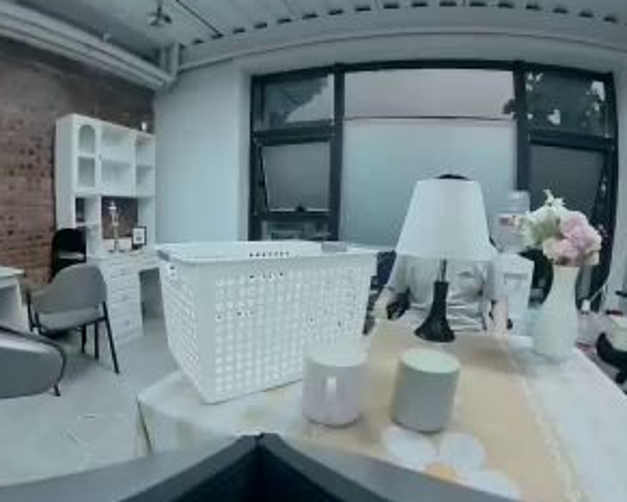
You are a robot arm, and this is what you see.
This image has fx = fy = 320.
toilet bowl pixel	Not in the image
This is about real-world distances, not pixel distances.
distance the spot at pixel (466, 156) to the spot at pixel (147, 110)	3.30 m
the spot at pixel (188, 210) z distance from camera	3.27 m
